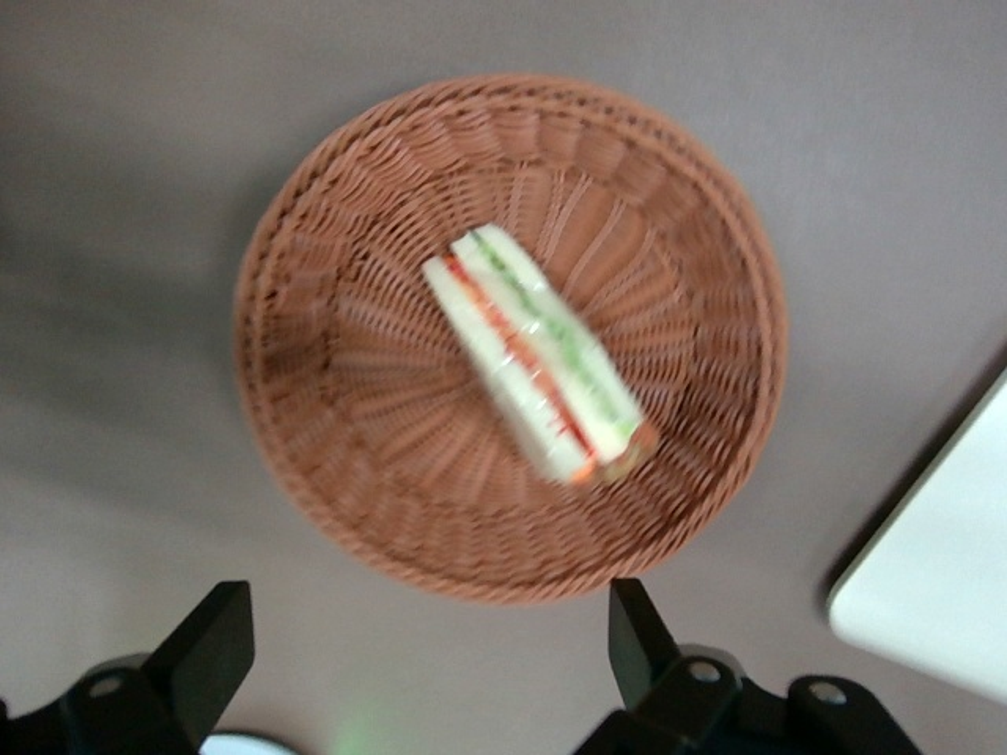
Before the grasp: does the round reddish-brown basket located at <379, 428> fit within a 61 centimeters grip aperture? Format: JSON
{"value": true}
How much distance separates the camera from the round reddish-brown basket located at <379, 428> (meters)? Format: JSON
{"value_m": 0.382}
